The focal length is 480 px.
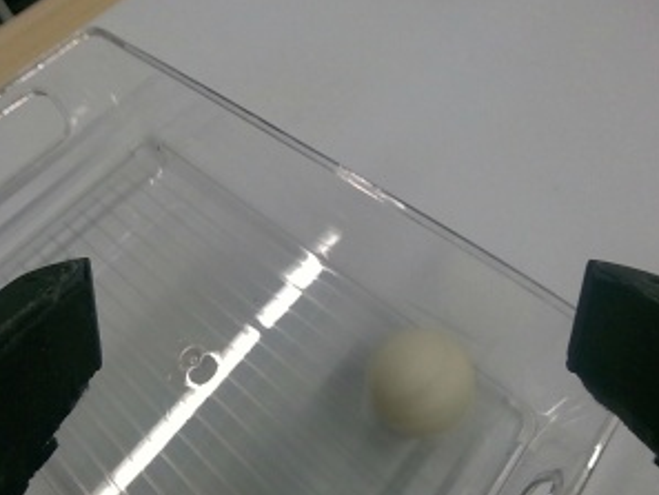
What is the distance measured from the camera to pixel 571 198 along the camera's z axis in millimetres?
261

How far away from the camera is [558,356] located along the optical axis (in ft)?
0.729

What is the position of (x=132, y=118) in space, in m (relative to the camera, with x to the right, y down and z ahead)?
(-0.128, -0.083, 0.301)

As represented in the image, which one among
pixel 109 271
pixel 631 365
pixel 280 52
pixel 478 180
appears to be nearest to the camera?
pixel 631 365

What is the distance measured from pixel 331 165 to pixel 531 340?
13.6 centimetres

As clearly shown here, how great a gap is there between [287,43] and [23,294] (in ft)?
0.975

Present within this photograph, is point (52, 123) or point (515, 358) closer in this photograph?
point (515, 358)

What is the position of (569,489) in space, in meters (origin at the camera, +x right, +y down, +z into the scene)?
(0.094, 0.096, 0.198)

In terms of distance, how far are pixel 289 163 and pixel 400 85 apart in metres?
0.089

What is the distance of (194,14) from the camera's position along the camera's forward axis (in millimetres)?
347

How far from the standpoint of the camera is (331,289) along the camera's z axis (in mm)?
239

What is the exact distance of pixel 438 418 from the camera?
6.55 inches

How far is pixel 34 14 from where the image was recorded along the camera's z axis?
0.395 metres

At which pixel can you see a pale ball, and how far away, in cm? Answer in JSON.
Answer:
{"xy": [420, 378], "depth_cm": 16.7}

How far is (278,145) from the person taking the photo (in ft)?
0.936

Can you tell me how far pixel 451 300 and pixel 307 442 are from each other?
0.308 feet

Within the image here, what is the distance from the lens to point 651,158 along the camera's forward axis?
10.69 inches

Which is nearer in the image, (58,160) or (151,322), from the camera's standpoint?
(151,322)
